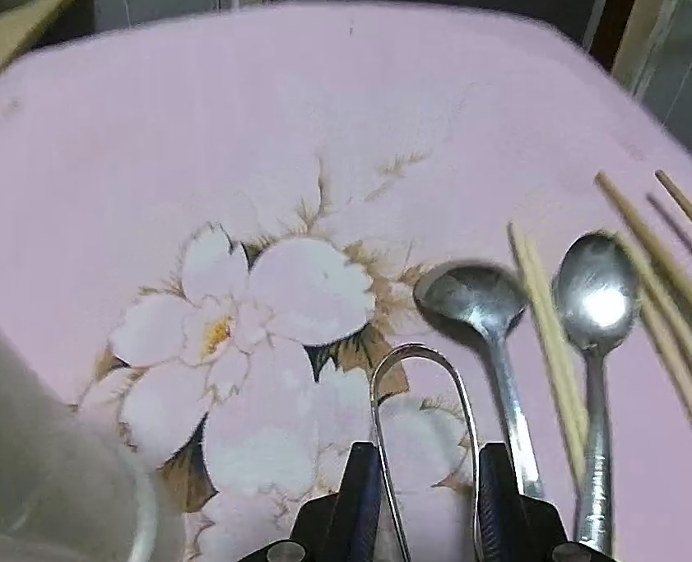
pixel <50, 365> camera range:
17 centimetres
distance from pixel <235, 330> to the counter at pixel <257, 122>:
13 centimetres
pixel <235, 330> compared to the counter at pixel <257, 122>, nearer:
pixel <235, 330>
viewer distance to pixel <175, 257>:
20 centimetres
